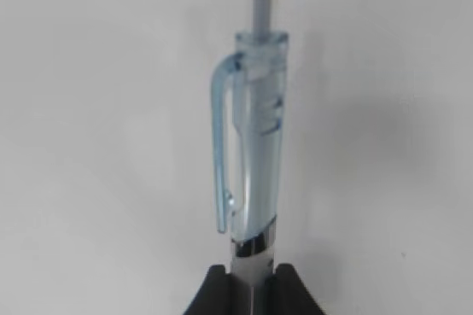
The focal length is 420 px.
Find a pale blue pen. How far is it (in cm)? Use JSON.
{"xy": [249, 269], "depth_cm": 10.7}
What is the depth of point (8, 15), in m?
0.145
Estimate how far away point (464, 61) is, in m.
0.135
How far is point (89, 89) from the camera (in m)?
0.152
